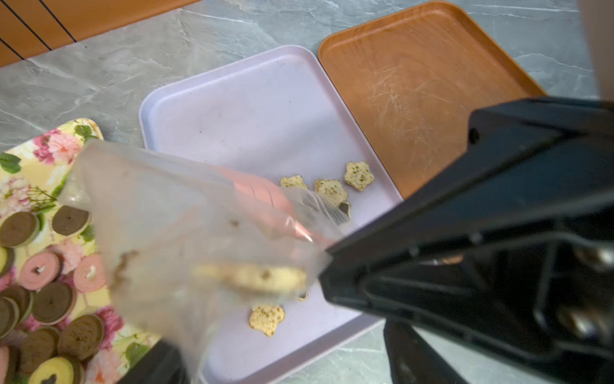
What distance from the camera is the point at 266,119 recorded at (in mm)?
272

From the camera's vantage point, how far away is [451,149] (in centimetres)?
27.1

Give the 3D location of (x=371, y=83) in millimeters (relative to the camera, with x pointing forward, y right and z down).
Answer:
(299, 79, -127)

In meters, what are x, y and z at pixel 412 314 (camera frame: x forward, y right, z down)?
(0.082, 0.036, 0.039)

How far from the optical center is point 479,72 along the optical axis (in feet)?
1.03

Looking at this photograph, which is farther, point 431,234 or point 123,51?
point 123,51

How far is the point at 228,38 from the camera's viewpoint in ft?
1.05

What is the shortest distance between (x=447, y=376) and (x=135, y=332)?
0.23 metres

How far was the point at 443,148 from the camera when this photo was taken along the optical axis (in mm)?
271

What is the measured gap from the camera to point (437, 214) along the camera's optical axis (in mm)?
70

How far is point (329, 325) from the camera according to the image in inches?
8.01

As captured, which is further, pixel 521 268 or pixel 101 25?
pixel 101 25

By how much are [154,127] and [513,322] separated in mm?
322

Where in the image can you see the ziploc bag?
(182, 220)

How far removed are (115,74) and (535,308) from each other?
0.42 meters

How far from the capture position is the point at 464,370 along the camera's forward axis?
7.89 inches

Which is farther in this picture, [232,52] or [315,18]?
[315,18]

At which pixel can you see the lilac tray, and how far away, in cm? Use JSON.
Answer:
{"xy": [254, 108], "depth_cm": 27.8}

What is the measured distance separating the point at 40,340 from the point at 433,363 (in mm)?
280
